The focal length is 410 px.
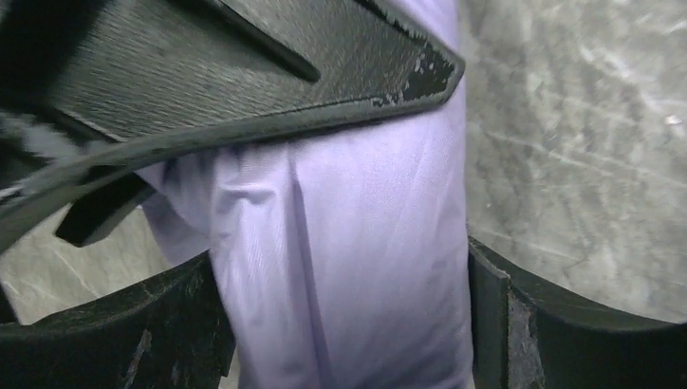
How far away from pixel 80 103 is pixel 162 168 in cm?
3.2

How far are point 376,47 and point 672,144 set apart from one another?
0.110 metres

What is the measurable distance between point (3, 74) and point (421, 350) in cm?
10.6

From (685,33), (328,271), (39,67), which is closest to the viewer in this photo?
(39,67)

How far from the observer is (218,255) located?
0.102m

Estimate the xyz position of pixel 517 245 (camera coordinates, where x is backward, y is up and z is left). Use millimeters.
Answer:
(-149, -19, -65)

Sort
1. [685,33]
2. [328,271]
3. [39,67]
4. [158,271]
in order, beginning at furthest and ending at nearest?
[158,271] → [685,33] → [328,271] → [39,67]

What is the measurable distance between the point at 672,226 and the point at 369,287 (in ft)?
0.363

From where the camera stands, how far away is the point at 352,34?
3.68 inches

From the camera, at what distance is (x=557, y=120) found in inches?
5.55

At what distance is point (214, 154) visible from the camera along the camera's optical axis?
0.326ft

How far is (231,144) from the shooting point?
9.0cm

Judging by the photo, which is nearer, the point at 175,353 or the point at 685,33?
the point at 175,353

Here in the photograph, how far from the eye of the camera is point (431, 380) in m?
0.109

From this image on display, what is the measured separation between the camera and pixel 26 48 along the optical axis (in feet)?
0.248

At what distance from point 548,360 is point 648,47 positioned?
4.71 inches

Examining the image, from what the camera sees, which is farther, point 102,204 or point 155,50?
point 102,204

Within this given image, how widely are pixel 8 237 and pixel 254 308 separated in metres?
0.051

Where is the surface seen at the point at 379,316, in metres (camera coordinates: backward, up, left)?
(-0.103, -0.031, -0.009)

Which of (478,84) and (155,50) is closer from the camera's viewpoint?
(155,50)

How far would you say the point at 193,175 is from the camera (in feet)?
0.347

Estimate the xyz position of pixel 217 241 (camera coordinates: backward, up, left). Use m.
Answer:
(-0.102, -0.011, 0.030)

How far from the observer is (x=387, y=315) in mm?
103
